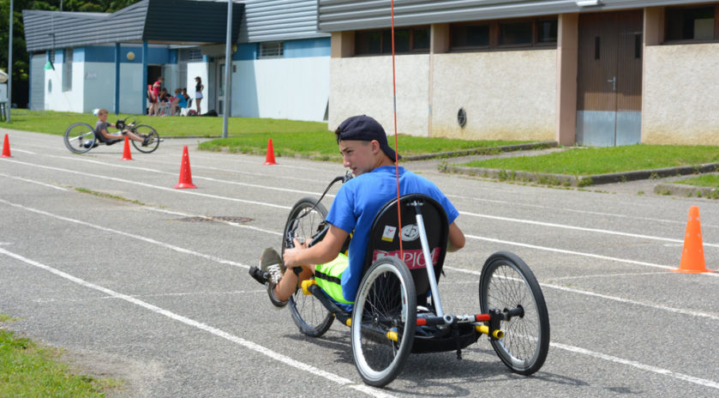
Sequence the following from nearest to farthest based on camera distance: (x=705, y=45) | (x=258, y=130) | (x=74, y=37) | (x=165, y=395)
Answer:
(x=165, y=395), (x=705, y=45), (x=258, y=130), (x=74, y=37)

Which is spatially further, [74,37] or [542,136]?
[74,37]

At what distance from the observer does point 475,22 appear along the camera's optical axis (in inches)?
1156

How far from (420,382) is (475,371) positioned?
0.44m

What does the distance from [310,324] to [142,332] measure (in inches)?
44.5

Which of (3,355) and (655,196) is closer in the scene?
(3,355)

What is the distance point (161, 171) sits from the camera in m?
20.6

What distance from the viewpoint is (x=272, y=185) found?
17672mm

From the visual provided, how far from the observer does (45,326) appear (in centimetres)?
674

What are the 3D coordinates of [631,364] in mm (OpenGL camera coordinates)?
(1636, -994, -5953)

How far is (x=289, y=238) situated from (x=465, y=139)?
2255 centimetres

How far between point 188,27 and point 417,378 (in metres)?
42.9

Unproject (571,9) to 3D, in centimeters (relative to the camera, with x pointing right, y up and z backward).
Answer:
(546, 487, -2548)

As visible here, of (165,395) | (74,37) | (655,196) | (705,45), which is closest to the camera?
(165,395)

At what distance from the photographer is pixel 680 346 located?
6.43 meters

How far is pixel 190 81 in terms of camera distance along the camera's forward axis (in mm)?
52625

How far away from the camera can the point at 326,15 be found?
113 ft

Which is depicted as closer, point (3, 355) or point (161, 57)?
point (3, 355)

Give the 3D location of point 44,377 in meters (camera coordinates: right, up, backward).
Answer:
(-1.69, -0.96, -5.30)

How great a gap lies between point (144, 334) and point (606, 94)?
21.1 meters

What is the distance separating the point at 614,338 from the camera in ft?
21.7

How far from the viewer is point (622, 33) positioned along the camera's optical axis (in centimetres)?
2520

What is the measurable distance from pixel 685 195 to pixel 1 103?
123 feet
